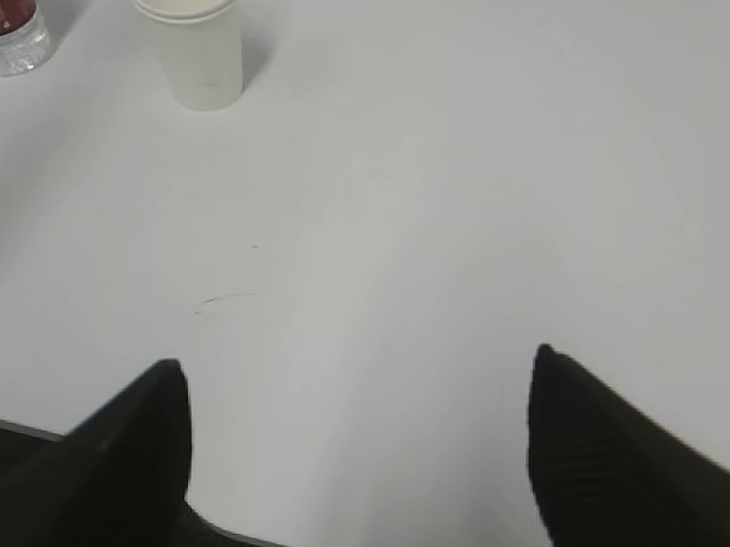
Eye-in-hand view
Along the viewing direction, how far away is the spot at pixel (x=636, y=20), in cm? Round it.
About 56 centimetres.

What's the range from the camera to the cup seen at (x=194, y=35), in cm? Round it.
Maybe 42 centimetres.

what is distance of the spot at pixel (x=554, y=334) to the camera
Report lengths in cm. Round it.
38 centimetres or so.

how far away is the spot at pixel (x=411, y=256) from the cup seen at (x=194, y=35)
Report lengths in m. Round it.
About 0.20 metres apart.

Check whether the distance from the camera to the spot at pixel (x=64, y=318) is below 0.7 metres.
Yes.

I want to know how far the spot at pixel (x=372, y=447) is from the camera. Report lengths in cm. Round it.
It's roughly 34 centimetres from the lens.

